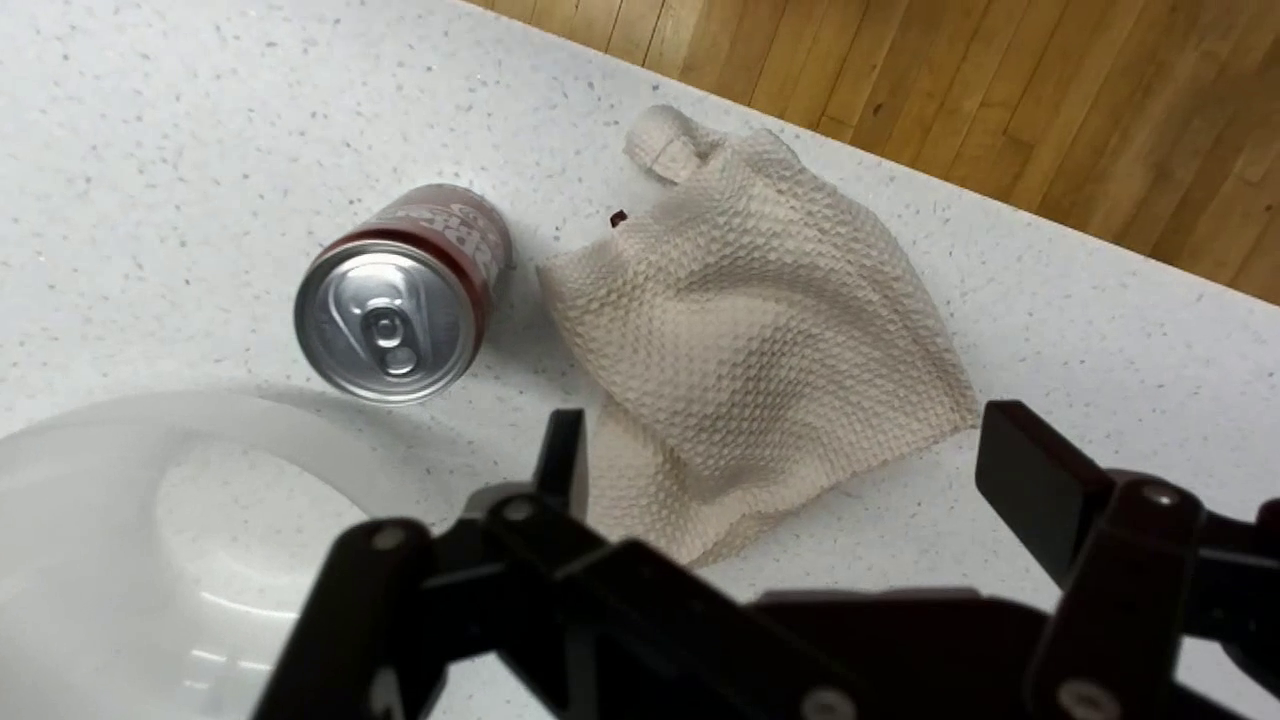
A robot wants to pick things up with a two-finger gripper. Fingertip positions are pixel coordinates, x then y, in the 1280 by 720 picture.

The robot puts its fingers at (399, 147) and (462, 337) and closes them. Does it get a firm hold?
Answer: No

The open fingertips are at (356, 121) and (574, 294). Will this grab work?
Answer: No

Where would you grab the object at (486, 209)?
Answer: [[311, 220], [500, 363]]

